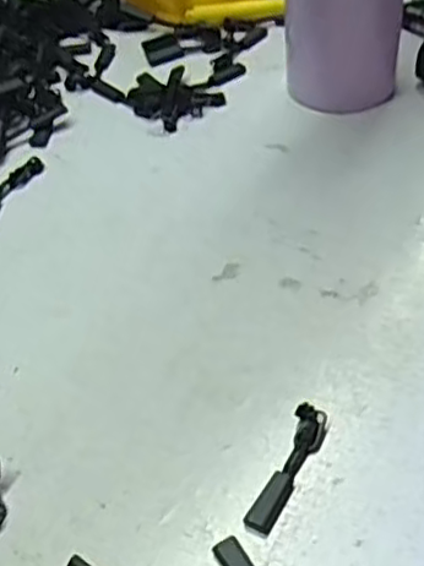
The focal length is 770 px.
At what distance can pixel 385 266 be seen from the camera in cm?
35.7

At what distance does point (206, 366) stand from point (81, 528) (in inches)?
3.37

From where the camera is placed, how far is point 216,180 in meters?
0.417

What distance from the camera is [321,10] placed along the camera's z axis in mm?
433

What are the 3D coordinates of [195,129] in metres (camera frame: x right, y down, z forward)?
(-0.009, -0.087, 0.452)

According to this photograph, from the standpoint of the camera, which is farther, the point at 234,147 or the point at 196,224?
the point at 234,147

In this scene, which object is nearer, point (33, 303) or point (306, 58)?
point (33, 303)

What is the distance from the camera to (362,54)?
0.445 meters

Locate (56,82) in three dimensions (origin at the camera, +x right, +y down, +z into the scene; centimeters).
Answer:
(-9.5, -12.3, 49.5)

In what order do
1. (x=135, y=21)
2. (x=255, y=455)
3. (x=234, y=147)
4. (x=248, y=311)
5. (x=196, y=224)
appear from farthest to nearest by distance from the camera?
(x=135, y=21), (x=234, y=147), (x=196, y=224), (x=248, y=311), (x=255, y=455)

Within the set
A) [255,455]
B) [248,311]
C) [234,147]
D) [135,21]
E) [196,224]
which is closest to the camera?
[255,455]

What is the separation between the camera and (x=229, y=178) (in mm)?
418

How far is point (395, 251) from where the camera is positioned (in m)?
0.365

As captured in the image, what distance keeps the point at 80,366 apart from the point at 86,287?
0.157 ft

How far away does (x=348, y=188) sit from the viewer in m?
0.400

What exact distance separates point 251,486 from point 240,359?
0.063 meters

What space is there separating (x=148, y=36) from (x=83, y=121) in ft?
0.316

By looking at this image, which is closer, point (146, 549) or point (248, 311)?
point (146, 549)

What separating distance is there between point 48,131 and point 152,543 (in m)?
0.270

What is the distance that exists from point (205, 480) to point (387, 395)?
8.2 centimetres

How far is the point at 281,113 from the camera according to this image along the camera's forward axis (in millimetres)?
454

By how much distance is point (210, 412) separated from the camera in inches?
12.15

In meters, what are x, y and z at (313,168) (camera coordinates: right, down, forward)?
(0.054, -0.060, 0.414)
